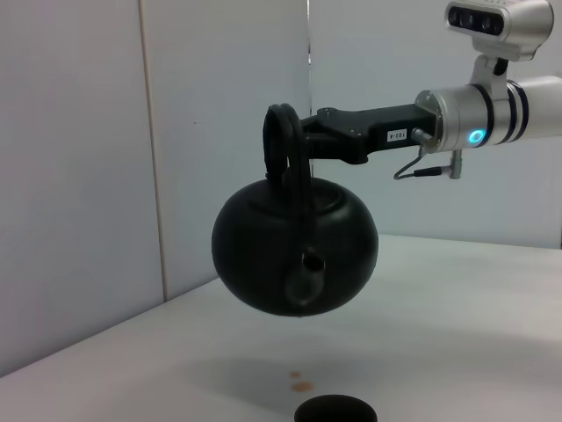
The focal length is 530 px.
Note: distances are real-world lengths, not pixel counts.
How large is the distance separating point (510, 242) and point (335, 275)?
57.7 cm

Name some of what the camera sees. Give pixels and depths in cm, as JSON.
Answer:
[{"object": "pale panelled wall", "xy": [176, 132], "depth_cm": 64.4}, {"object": "teapot", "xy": [294, 247], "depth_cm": 35.2}]

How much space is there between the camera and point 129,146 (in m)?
0.581

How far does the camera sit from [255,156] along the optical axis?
31.33 inches

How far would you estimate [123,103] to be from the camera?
0.571 metres

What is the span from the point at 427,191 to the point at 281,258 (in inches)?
23.12

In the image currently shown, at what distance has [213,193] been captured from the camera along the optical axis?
0.713 meters

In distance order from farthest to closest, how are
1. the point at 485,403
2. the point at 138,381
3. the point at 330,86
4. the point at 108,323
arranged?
the point at 330,86
the point at 108,323
the point at 138,381
the point at 485,403

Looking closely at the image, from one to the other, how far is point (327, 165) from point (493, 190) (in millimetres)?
274

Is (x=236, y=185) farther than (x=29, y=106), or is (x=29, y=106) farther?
(x=236, y=185)

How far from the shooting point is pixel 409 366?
0.454m

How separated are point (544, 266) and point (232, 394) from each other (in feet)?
1.587

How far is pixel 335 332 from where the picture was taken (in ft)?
1.734

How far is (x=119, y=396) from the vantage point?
43.1cm

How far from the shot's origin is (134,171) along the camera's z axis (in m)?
0.590

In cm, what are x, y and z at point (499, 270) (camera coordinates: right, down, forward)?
(29.1, 7.4, 69.9)

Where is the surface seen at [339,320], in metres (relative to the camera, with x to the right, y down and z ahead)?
(0.068, 0.113, 0.562)

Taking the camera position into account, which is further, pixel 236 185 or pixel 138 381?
pixel 236 185
